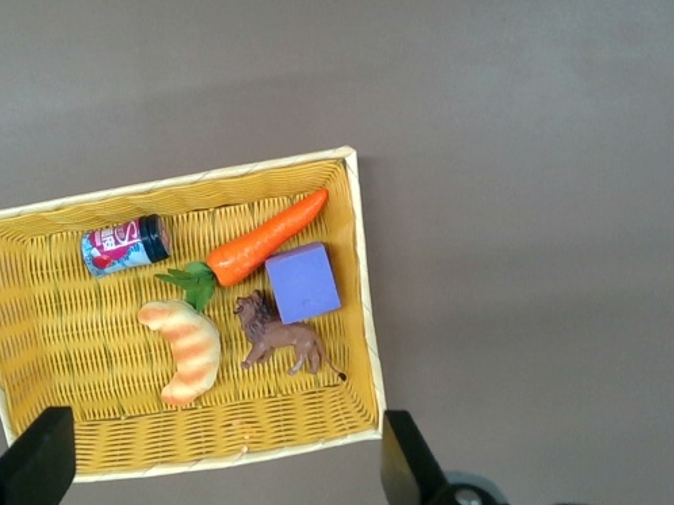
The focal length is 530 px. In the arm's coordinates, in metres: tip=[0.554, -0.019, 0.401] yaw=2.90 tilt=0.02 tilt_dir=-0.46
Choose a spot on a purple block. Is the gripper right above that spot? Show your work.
Purple block: at (299, 272)
Going straight down, the gripper lands at: (260, 250)
Gap right in the picture ≈ 0.038 m
Gap up in the picture ≈ -0.019 m
Picture right, in the arm's axes = (cos(yaw), sin(yaw)) = (cos(2.90), sin(2.90)) = (-0.971, 0.239)
Picture up, in the arm's axes = (-sin(yaw), cos(yaw)) = (-0.239, -0.971)
Move = gap right · picture right + gap up · picture up = 0.038 · (-0.971, 0.239) + (-0.019) · (-0.239, -0.971) = (-0.032, 0.028) m
Goal = tip + move = (0.554, -0.019) + (-0.032, 0.028) = (0.522, 0.009) m
Length of the move = √((-0.032)² + 0.028²) = 0.043 m
Lined up (within 0.02 m)? 0.043 ≥ 0.02, so no
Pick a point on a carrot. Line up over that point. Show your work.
Carrot: at (233, 261)
Going straight down, the gripper lands at: (260, 250)
Gap right in the picture ≈ -0.027 m
Gap up in the picture ≈ -0.011 m
Picture right, in the arm's axes = (cos(yaw), sin(yaw)) = (cos(2.90), sin(2.90)) = (-0.971, 0.239)
Picture up, in the arm's axes = (-sin(yaw), cos(yaw)) = (-0.239, -0.971)
Move = gap right · picture right + gap up · picture up = -0.027 · (-0.971, 0.239) + (-0.011) · (-0.239, -0.971) = (0.029, 0.004) m
Goal = tip + move = (0.554, -0.019) + (0.029, 0.004) = (0.583, -0.015) m
Length of the move = √(0.029² + 0.004²) = 0.029 m
Lined up already (within 0.02 m)? 0.029 ≥ 0.02, so no
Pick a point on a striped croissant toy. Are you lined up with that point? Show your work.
Striped croissant toy: at (191, 333)
Going straight down, the gripper lands at: (260, 250)
Gap right in the picture ≈ -0.072 m
Gap up in the picture ≈ -0.086 m
Picture right, in the arm's axes = (cos(yaw), sin(yaw)) = (cos(2.90), sin(2.90)) = (-0.971, 0.239)
Picture up, in the arm's axes = (-sin(yaw), cos(yaw)) = (-0.239, -0.971)
Move = gap right · picture right + gap up · picture up = -0.072 · (-0.971, 0.239) + (-0.086) · (-0.239, -0.971) = (0.090, 0.066) m
Goal = tip + move = (0.554, -0.019) + (0.090, 0.066) = (0.644, 0.047) m
Length of the move = √(0.090² + 0.066²) = 0.112 m
Lined up (within 0.02 m)? 0.112 ≥ 0.02, so no
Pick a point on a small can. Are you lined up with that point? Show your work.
Small can: at (134, 243)
Going straight down, the gripper lands at: (260, 250)
Gap right in the picture ≈ -0.123 m
Gap up in the picture ≈ 0.010 m
Picture right, in the arm's axes = (cos(yaw), sin(yaw)) = (cos(2.90), sin(2.90)) = (-0.971, 0.239)
Picture up, in the arm's axes = (-sin(yaw), cos(yaw)) = (-0.239, -0.971)
Move = gap right · picture right + gap up · picture up = -0.123 · (-0.971, 0.239) + 0.010 · (-0.239, -0.971) = (0.117, -0.039) m
Goal = tip + move = (0.554, -0.019) + (0.117, -0.039) = (0.671, -0.058) m
Length of the move = √(0.117² + (-0.039)²) = 0.123 m
Lined up (within 0.02 m)? 0.123 ≥ 0.02, so no
